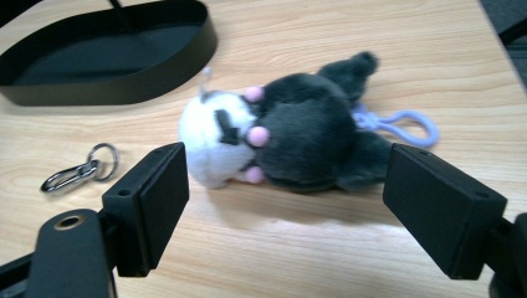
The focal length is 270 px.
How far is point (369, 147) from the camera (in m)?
0.12
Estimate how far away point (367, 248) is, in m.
0.13
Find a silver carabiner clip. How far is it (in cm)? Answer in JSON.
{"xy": [70, 176], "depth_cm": 21.0}
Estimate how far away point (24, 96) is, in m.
0.29
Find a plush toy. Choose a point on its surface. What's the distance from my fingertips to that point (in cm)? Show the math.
Where the fingertips would meet: at (284, 164), depth ≈ 11.2 cm
Plush toy: at (279, 134), depth ≈ 13.2 cm
Forward = object depth − fingertip depth = 13.2 − 11.2 = 2.0 cm
Right of the fingertips ≈ -0.1 cm
Down from the fingertips ≈ -1.3 cm
Straight-line distance = √(forward² + right² + down²) = √(2.0² + (-0.1)² + (-1.3)²) = 2.4 cm
